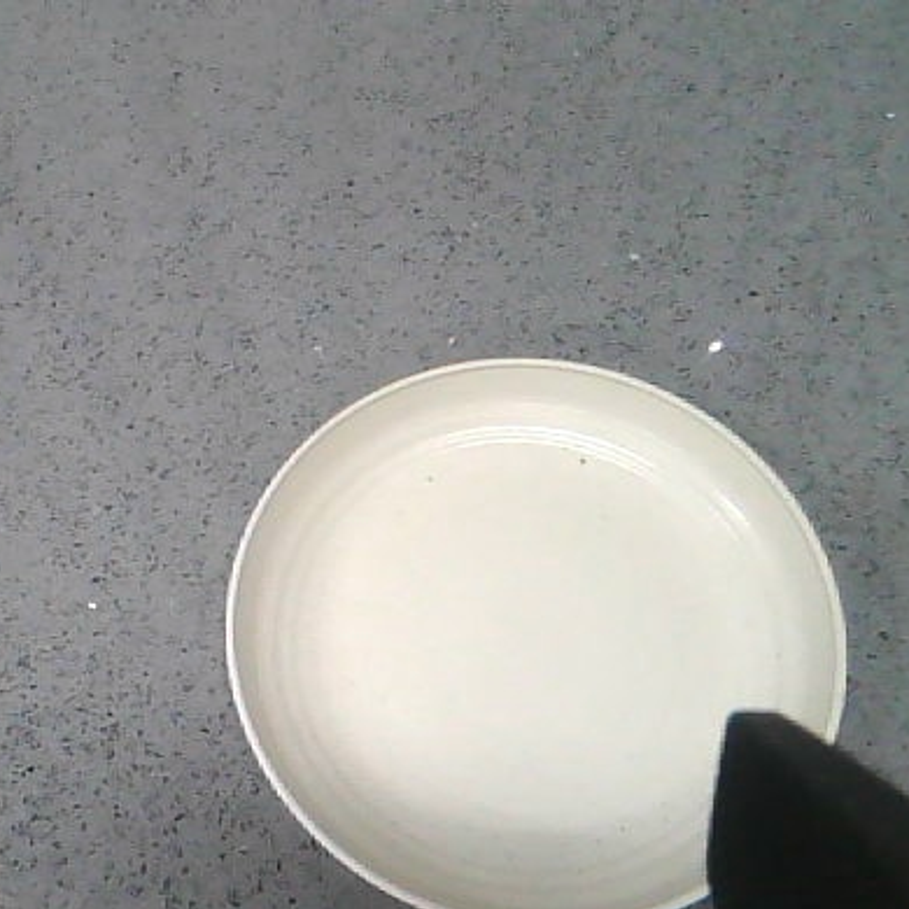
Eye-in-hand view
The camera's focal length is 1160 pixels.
I need to center on the white plate at (534, 639). Shift left or right? Answer in a sentence.
That's right.
how far do the fingers have to go forward to get to the white plate at (534, 639)
Answer in a sentence.
The white plate at (534, 639) is 23.6 cm ahead.
